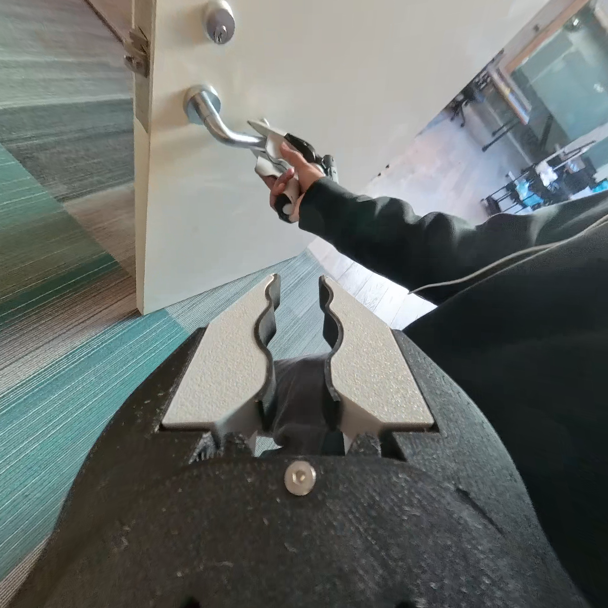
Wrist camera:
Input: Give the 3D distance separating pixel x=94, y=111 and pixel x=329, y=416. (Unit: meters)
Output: around 1.86 metres
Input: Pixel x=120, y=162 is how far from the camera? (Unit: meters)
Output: around 1.24 metres
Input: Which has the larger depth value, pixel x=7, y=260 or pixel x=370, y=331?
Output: pixel x=7, y=260
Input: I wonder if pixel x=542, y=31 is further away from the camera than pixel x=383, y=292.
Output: yep
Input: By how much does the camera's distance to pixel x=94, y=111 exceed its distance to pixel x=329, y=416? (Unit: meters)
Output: around 1.18 metres
